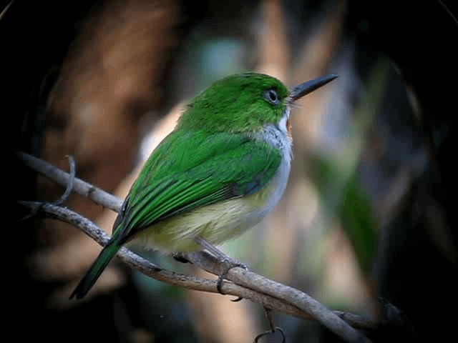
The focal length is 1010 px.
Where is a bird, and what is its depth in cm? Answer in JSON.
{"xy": [210, 171], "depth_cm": 29.2}
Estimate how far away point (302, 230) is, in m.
0.365
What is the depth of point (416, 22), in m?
0.247
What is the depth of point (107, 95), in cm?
30.3
